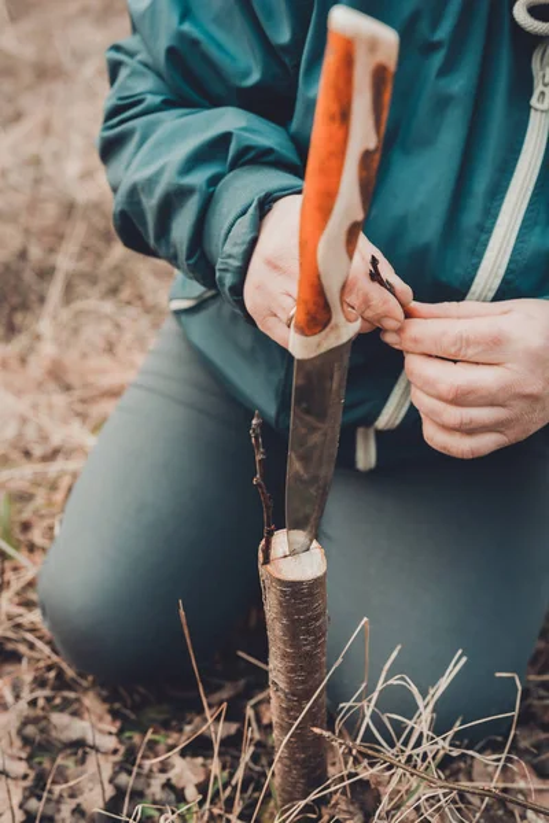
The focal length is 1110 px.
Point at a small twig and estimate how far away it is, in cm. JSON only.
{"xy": [262, 486], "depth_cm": 46.1}
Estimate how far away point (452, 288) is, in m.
0.604
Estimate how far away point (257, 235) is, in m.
0.564
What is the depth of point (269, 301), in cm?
55.3
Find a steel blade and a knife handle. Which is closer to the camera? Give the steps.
Steel blade: at (313, 442), depth ≈ 46.1 cm
Knife handle: at (342, 173), depth ≈ 38.9 cm
Depths: 38.9 < 46.1
Closer to the camera: knife handle
